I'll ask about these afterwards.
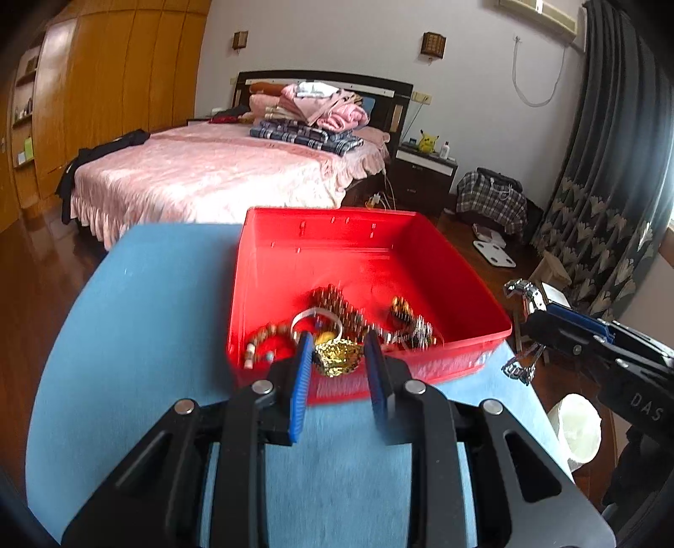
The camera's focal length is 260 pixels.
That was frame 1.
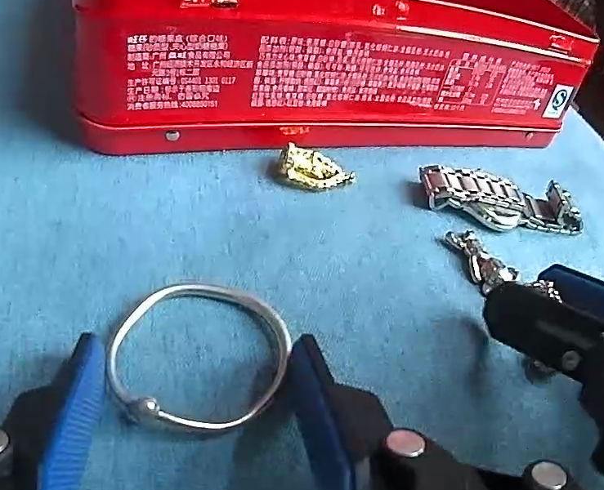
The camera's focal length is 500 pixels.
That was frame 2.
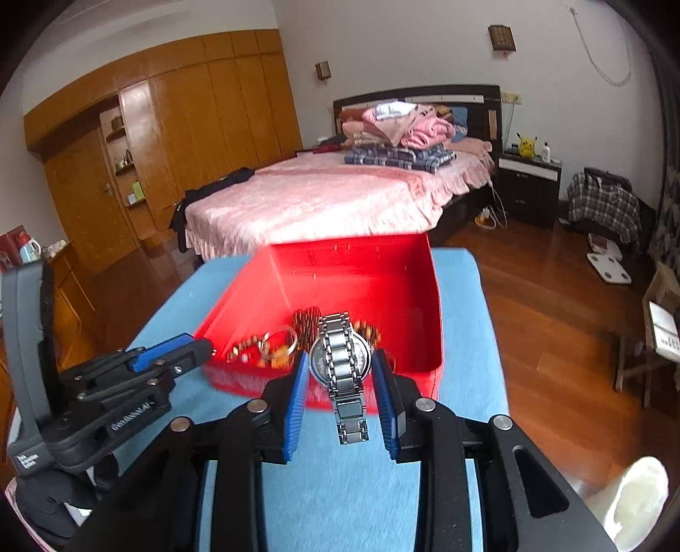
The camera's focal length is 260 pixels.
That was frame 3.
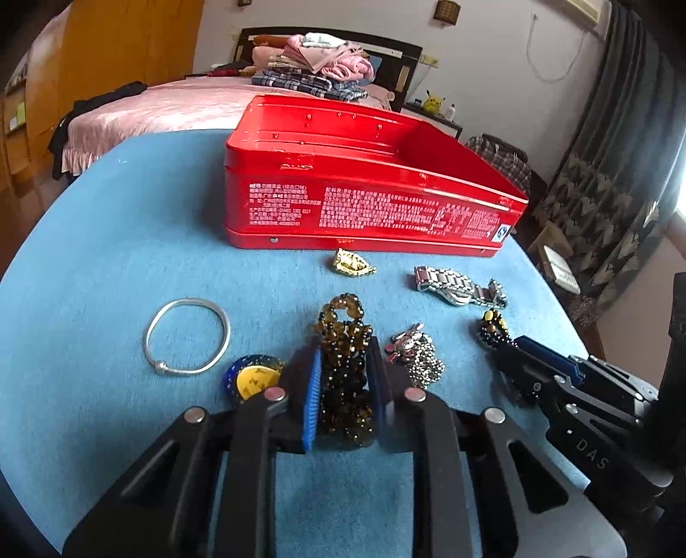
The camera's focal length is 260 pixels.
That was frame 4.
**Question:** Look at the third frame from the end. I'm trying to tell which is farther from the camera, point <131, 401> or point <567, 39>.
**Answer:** point <567, 39>

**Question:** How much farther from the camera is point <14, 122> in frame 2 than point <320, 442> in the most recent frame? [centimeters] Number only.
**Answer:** 7.6

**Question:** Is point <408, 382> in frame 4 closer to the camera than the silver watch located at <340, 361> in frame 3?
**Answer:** yes

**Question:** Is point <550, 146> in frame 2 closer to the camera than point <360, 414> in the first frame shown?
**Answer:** no

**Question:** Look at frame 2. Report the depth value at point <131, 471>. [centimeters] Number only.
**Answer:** 10.1

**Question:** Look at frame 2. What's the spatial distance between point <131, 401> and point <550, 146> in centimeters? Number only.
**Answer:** 25.2

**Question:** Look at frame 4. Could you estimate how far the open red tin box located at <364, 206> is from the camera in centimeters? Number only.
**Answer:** 15.9

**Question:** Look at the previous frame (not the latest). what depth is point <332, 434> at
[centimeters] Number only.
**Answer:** 21.0

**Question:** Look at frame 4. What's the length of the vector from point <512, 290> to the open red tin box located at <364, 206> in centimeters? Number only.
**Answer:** 15.6

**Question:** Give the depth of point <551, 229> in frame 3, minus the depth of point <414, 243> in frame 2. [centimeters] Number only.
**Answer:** 118.4

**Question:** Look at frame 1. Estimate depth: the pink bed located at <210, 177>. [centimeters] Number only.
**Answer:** 68.0

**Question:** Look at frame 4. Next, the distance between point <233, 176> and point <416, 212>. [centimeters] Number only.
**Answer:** 11.8

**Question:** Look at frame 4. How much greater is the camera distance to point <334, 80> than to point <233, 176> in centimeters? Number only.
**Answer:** 89.8

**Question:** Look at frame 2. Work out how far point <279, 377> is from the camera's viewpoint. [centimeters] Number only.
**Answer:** 12.6

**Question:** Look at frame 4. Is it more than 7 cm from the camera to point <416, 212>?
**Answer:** yes

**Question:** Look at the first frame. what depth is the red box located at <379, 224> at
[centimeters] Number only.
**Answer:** 36.3

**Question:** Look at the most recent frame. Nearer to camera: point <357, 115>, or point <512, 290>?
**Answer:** point <512, 290>

